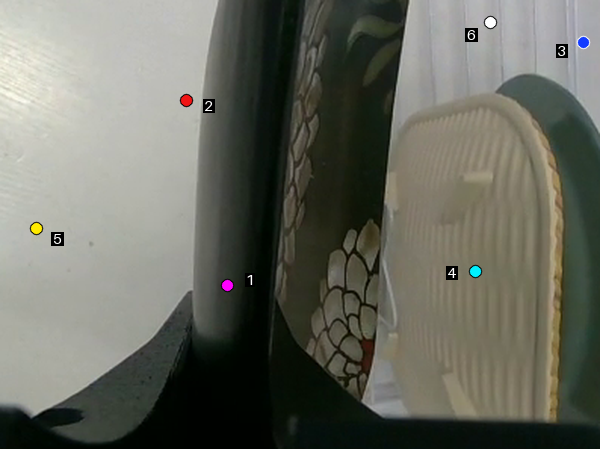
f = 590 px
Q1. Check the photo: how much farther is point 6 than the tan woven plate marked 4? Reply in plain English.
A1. From the camera, point 6 is more distant than the tan woven plate marked 4 by 18.5 cm.

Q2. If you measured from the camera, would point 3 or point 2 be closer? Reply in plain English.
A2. Of point 2 and point 3, the one nearer the lens is point 2.

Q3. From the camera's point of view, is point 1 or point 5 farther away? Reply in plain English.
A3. Depth comparison of point 5 and point 1: the farther is point 5.

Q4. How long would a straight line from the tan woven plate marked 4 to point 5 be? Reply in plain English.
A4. As the crow flies, the tan woven plate marked 4 to point 5 is 26.8 cm.

